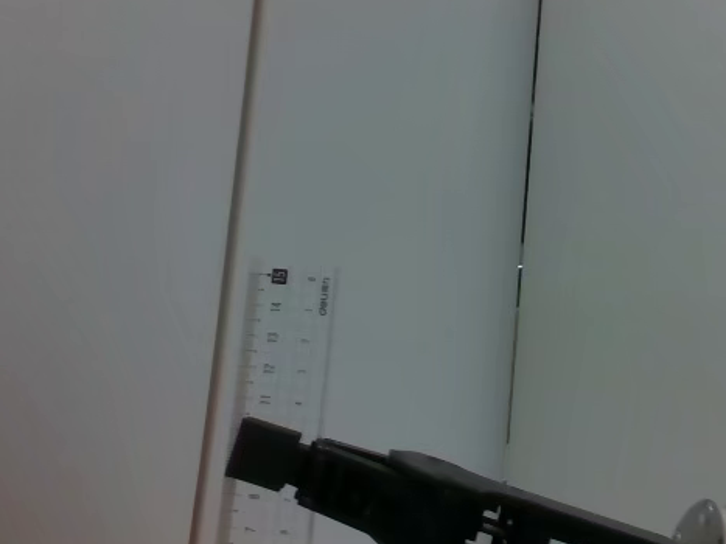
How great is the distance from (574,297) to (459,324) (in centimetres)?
12.6

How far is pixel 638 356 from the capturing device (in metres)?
0.788

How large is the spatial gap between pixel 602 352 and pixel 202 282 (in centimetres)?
41.4

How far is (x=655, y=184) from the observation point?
2.639ft

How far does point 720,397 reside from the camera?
0.745 m

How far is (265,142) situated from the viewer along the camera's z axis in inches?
22.25

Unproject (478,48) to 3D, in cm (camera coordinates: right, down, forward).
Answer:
(9.7, -18.8, 79.6)

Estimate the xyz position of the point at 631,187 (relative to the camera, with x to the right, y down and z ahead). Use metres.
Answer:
(0.233, -0.073, 0.817)

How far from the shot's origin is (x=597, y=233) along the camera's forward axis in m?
0.829

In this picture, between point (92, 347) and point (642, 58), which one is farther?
point (642, 58)

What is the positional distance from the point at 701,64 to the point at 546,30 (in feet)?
0.520

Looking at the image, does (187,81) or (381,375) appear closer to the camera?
(187,81)

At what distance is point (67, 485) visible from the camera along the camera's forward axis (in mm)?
455

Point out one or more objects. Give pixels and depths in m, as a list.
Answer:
- ruler (282, 372): 0.578 m

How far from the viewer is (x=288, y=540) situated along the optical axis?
0.586 m

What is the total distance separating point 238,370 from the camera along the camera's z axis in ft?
1.793

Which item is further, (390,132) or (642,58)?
(642,58)

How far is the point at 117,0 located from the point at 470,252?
1.280ft
